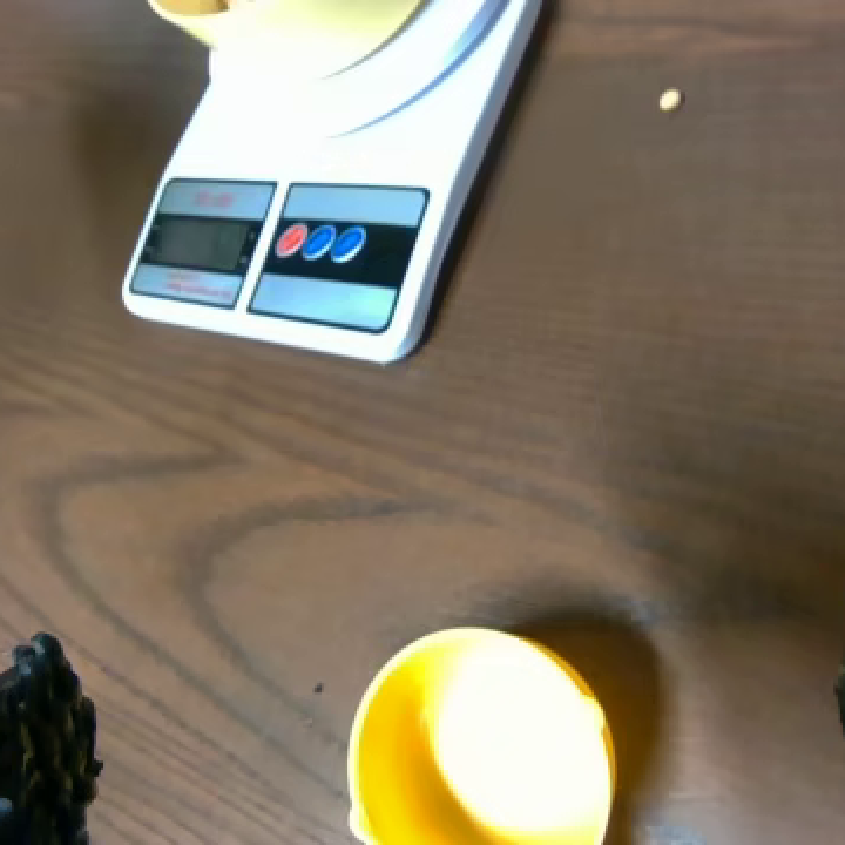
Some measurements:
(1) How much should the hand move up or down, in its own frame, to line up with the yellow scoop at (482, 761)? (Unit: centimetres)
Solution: down: 9.3 centimetres
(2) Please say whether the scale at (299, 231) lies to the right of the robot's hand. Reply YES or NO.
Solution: NO
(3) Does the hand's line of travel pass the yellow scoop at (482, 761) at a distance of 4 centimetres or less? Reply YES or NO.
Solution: NO
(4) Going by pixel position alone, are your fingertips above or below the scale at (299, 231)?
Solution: below
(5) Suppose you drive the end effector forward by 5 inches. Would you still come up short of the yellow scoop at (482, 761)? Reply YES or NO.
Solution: NO
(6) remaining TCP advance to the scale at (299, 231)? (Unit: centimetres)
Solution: 22.2 centimetres
